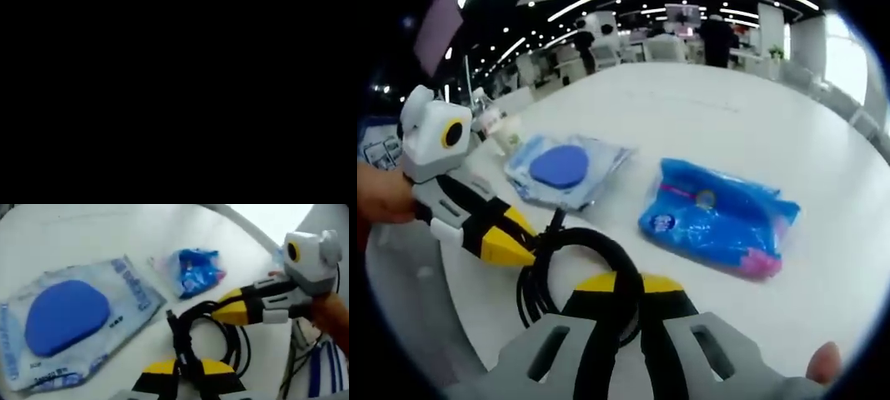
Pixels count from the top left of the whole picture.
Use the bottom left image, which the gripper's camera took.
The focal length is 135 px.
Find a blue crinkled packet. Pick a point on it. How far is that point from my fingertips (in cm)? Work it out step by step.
Where the fingertips would meet: pixel (184, 354), depth ≈ 12.4 cm
Blue crinkled packet: pixel (198, 271), depth ≈ 22.7 cm
Ahead = object depth - fingertip depth = 22.7 - 12.4 = 10.3 cm
Right of the fingertips ≈ 2.2 cm
Down from the fingertips ≈ -10.6 cm
Distance = sqrt(ahead^2 + right^2 + down^2) = sqrt(10.3^2 + 2.2^2 + (-10.6)^2) = 14.9 cm
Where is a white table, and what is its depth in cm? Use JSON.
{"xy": [93, 224], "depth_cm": 20.7}
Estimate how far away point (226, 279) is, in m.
0.299
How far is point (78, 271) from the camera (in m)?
0.123
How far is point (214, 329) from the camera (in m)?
0.187
